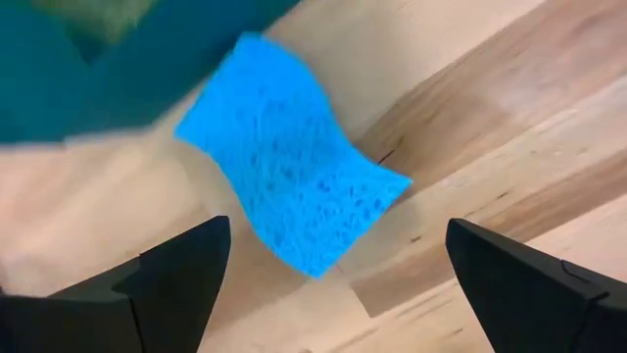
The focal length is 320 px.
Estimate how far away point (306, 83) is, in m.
0.147
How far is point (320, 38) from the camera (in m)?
0.157
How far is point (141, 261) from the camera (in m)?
0.072
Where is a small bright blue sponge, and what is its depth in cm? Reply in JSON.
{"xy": [289, 192], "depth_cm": 15.2}
